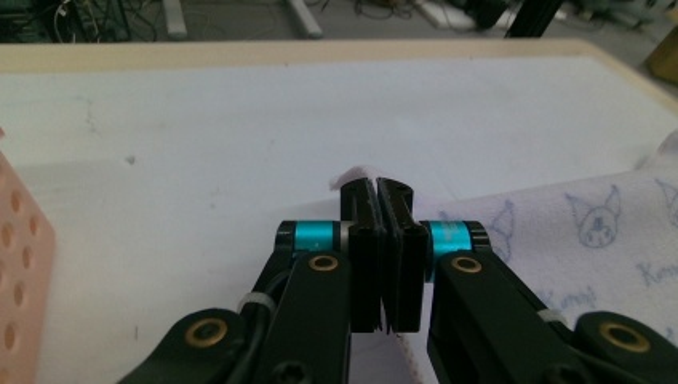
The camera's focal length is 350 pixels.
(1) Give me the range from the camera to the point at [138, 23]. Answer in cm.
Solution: about 143.5cm
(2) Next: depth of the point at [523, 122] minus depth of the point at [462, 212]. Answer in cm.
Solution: about 12.6cm
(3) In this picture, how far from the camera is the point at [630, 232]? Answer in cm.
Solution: about 20.3cm
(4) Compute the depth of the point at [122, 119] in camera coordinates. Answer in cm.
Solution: about 22.0cm
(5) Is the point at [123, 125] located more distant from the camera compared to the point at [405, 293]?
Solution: yes
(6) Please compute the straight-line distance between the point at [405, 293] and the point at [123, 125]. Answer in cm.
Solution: about 21.3cm
